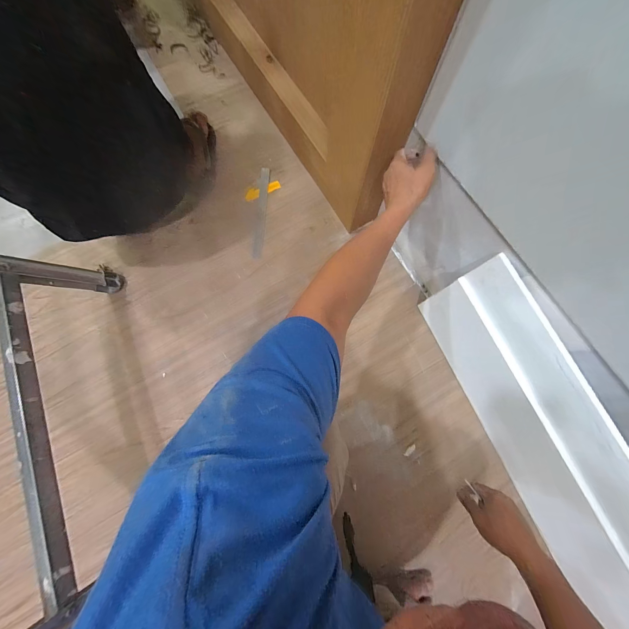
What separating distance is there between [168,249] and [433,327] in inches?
29.15

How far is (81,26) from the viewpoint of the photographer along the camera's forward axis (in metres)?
0.474

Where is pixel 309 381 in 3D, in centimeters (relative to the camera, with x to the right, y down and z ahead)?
(-0.5, 6.4, 25.4)

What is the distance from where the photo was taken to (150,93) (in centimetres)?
59.3

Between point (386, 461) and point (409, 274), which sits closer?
point (386, 461)

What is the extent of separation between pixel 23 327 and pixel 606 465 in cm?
101.9

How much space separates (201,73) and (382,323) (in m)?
1.002

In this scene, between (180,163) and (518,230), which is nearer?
(518,230)

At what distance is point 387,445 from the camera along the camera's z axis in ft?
2.087

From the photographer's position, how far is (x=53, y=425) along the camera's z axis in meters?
0.591

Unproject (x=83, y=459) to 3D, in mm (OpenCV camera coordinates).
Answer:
(-543, 343, 631)

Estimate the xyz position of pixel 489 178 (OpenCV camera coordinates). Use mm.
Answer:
(270, -209, 412)

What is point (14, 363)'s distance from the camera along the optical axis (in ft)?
1.478

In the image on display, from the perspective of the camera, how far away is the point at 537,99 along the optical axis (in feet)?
1.035

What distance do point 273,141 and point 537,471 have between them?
1.068m

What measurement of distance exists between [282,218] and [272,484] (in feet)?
2.348

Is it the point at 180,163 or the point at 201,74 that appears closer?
the point at 180,163

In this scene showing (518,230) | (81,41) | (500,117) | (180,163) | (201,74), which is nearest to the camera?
(500,117)

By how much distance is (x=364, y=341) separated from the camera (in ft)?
2.293

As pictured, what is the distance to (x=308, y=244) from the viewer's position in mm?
752

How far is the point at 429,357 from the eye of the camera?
678 mm

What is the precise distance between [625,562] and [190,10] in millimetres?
1824

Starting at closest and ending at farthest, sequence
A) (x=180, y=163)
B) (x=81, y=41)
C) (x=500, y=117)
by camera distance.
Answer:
(x=500, y=117) → (x=81, y=41) → (x=180, y=163)
